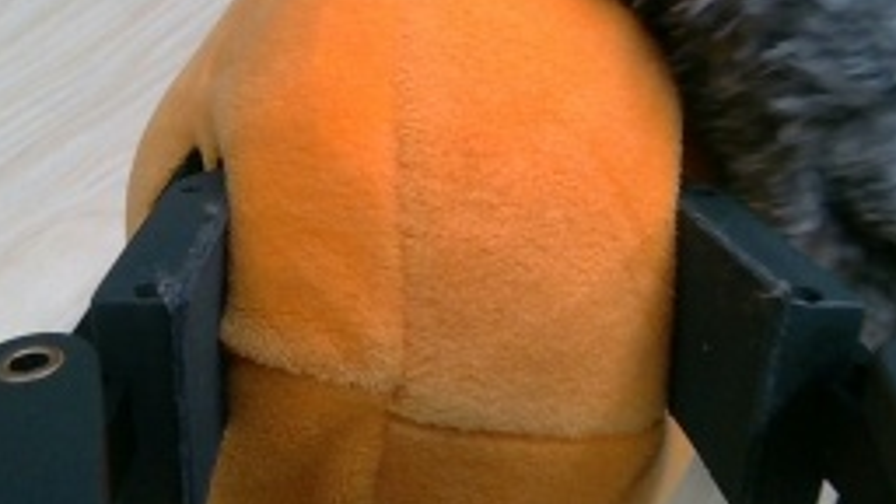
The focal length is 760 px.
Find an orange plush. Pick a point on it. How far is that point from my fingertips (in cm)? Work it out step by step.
Where the fingertips would meet: pixel (435, 222), depth ≈ 11.4 cm
Orange plush: pixel (418, 92), depth ≈ 8.2 cm
Ahead = object depth - fingertip depth = 8.2 - 11.4 = -3.2 cm
Right of the fingertips ≈ -0.4 cm
Down from the fingertips ≈ -1.6 cm
Straight-line distance = sqrt(ahead^2 + right^2 + down^2) = sqrt((-3.2)^2 + (-0.4)^2 + (-1.6)^2) = 3.6 cm
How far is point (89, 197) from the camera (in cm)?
24.3
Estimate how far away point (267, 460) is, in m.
0.083
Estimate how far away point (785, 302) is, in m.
0.068
